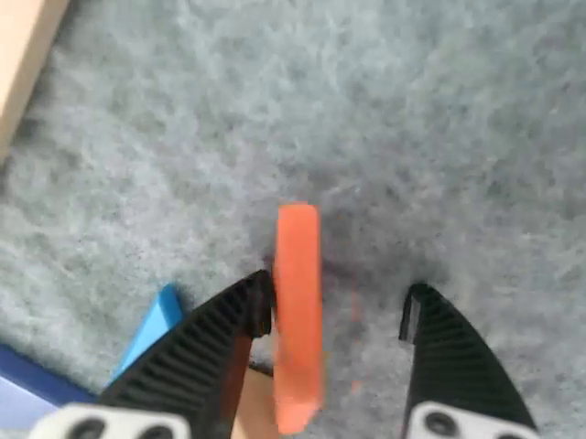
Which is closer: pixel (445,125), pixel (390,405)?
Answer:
pixel (445,125)
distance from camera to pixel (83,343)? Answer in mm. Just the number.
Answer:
148
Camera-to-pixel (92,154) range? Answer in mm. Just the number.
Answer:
109
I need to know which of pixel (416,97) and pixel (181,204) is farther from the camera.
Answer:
pixel (181,204)
